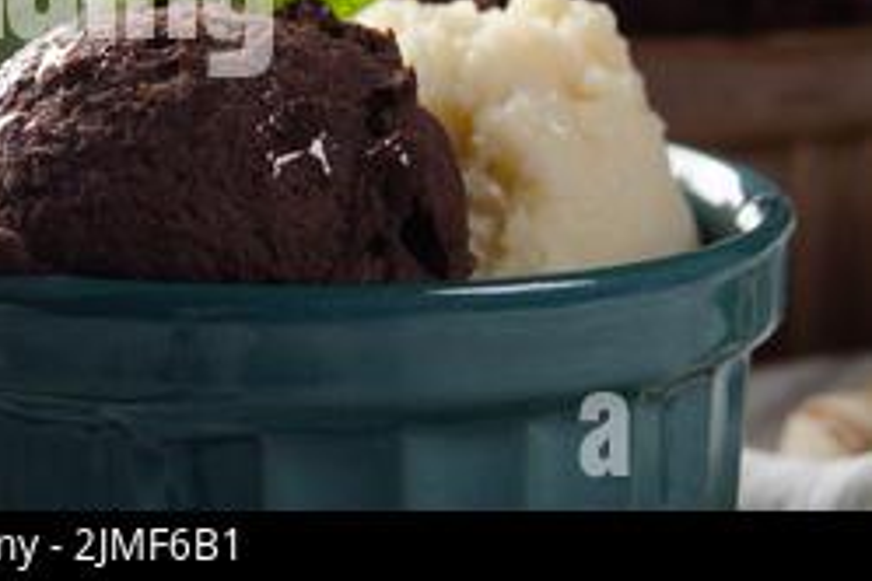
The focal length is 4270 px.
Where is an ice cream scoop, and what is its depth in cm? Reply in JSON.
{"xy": [204, 155], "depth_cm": 40.0}
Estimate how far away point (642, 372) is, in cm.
40.5
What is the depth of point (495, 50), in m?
0.437
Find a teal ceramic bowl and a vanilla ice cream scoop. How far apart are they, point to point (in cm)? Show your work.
Teal ceramic bowl: pixel (267, 372), depth ~ 39.2 cm
Vanilla ice cream scoop: pixel (544, 127), depth ~ 43.0 cm
Gap in the image plane ~ 3.7 cm
Depth gap = 43.0 - 39.2 = 3.8 cm
Straight-line distance = sqrt(gap in the image plane**2 + depth gap**2) = sqrt(3.7**2 + 3.8**2) = 5.3 cm
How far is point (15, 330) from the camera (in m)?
0.397
